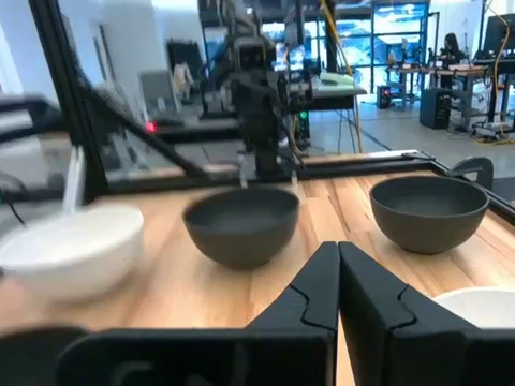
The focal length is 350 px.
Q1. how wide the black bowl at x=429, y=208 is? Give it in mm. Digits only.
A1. 130

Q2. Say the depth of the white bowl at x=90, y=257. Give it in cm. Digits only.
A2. 35.8

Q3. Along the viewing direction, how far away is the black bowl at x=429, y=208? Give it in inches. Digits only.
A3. 20.6

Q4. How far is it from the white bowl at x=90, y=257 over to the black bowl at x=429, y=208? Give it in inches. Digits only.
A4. 17.5

